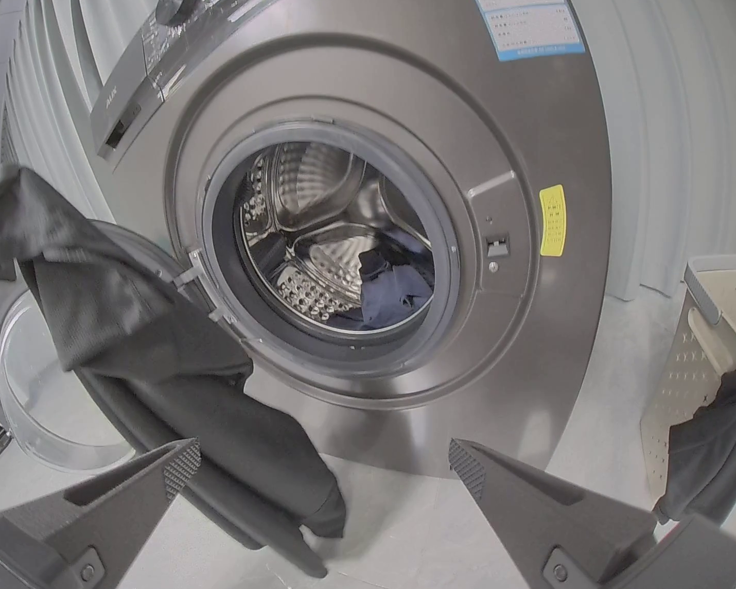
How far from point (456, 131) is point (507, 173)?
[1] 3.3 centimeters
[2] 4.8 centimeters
[2]
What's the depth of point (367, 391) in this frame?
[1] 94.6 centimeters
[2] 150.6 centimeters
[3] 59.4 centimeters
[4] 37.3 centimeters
[4]
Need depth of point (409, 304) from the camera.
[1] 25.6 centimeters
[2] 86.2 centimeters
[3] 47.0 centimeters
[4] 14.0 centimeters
[3]
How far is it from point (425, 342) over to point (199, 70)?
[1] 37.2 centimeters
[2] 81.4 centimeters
[1]
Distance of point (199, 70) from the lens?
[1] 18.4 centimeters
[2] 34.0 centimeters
[1]
